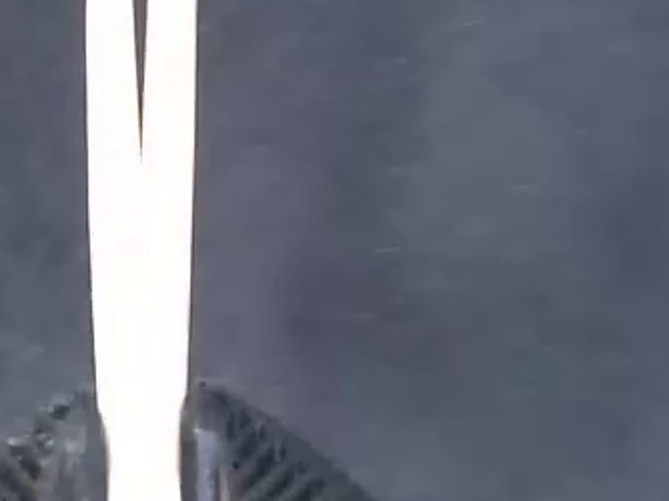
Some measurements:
How far is the spot at <377, 481> beyond the spot at <15, 415> as seen from the camera? I need it in centimeters.
=> around 2.8 cm
whether the spot at <47, 165> is farther from the viewer than the spot at <587, 117>
Reply YES or NO.
=> NO
What is the true 3D distance from the spot at <369, 211> to the spot at <519, 79>? I need it in centimeters.
=> around 3.8 cm
What's the distance from my viewpoint to the spot at <369, 211>? I need it in centimeters.
=> around 18.3 cm
Work out how far the spot at <377, 481> is from the spot at <15, 415>. I need it in centimeters.
=> around 8.0 cm
